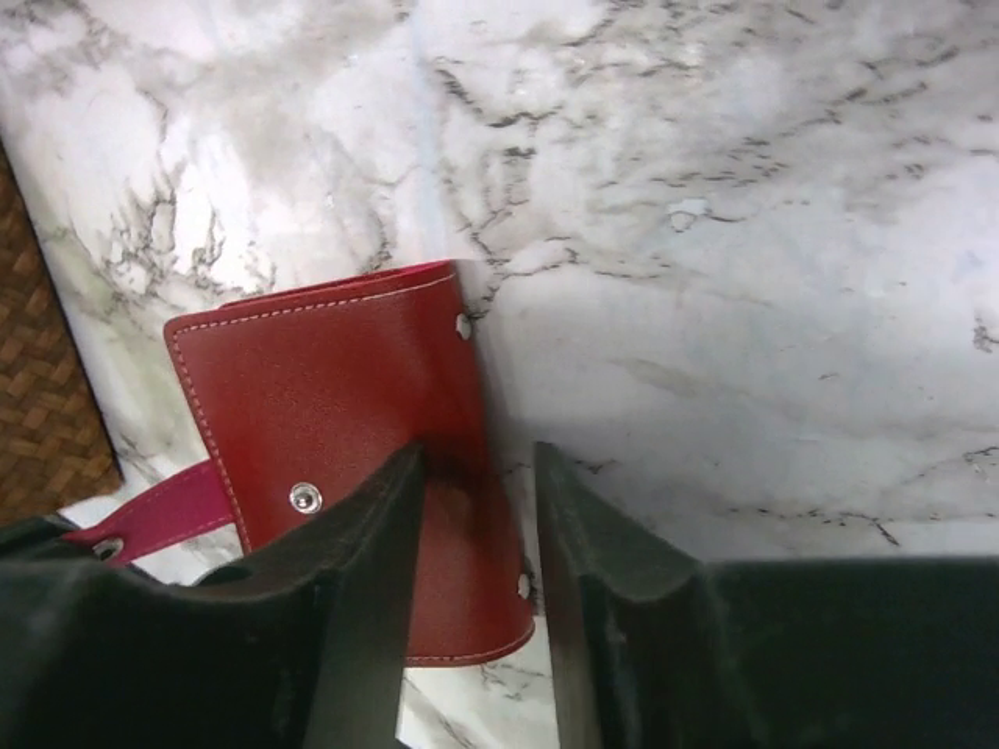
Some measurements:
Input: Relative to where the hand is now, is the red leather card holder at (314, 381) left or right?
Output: Confirmed: left.
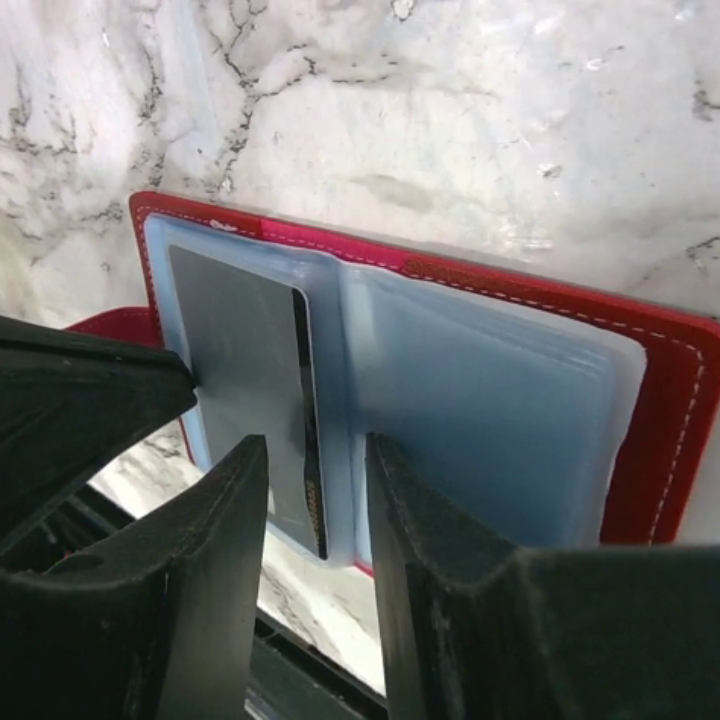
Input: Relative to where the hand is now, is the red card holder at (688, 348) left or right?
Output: Confirmed: right.
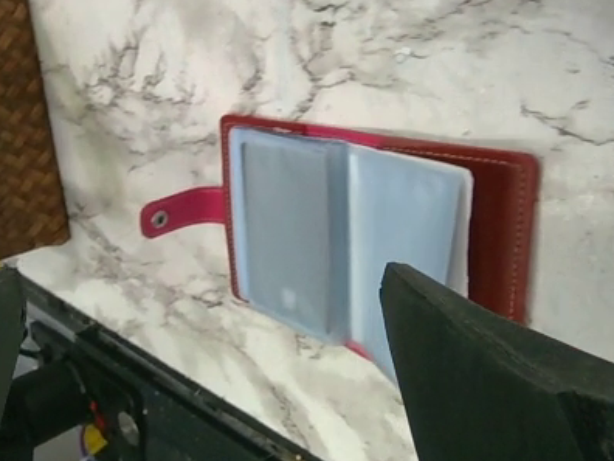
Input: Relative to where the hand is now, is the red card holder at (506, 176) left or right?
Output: Confirmed: right.
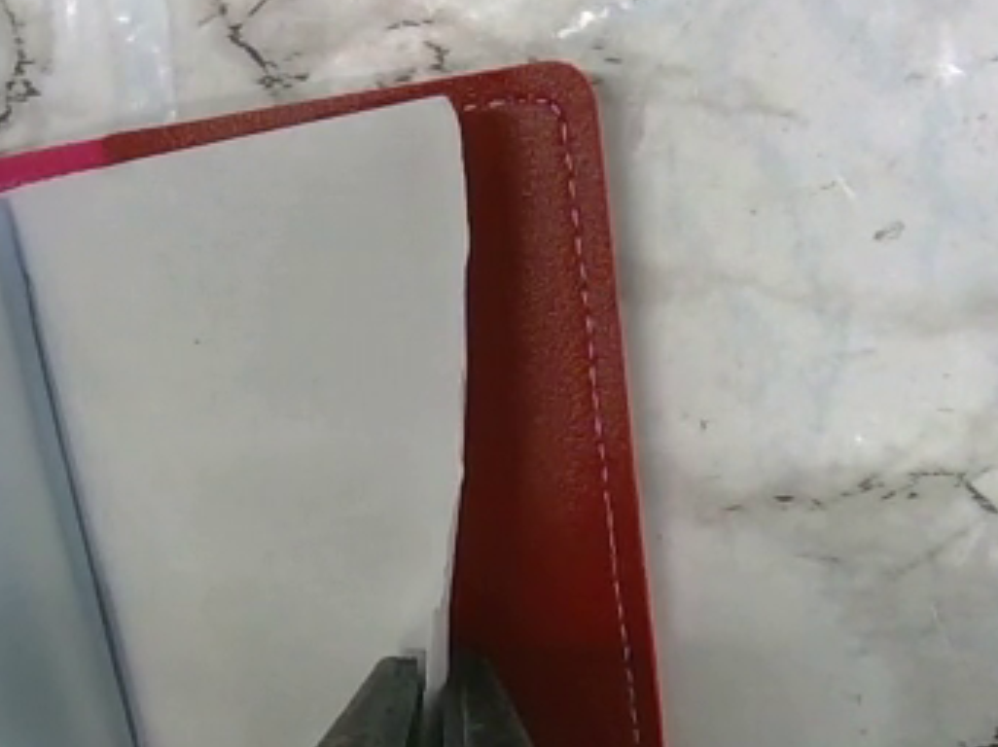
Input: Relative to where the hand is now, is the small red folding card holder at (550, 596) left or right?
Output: Confirmed: right.
